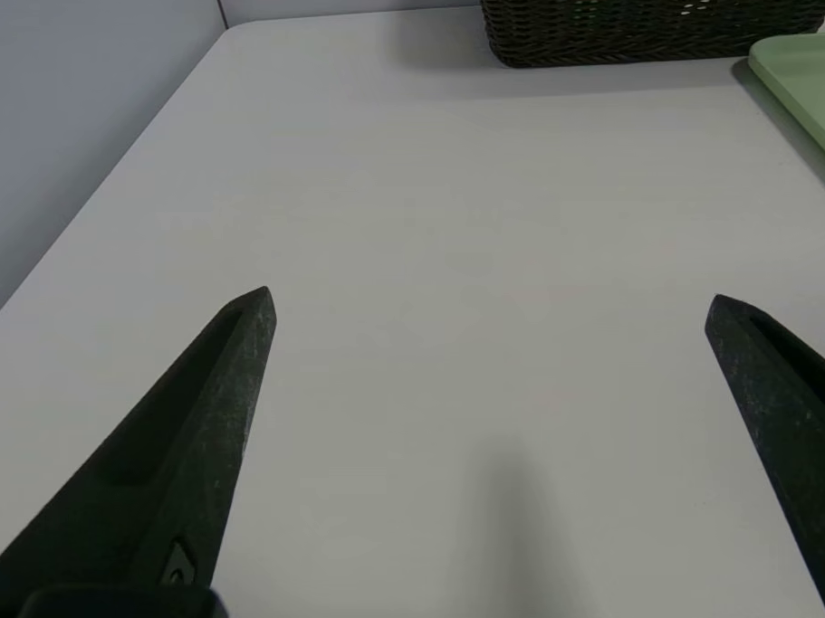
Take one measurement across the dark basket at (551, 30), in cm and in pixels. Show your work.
Physical size ≈ 23.2 cm
Edges: (486, 31), (813, 31)
Apparent size = 813 − 486 = 327 px
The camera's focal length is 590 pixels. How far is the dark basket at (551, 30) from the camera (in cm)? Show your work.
Depth = focal length × physical size ÷ apparent size = 590 × 23.2 ÷ 327 = 41.9 cm
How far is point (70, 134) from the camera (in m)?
0.359
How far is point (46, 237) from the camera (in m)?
0.338
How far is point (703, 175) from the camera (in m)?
0.316
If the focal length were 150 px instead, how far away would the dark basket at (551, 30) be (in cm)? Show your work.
Depth = focal length × physical size ÷ apparent size = 150 × 23.2 ÷ 327 = 10.6 cm
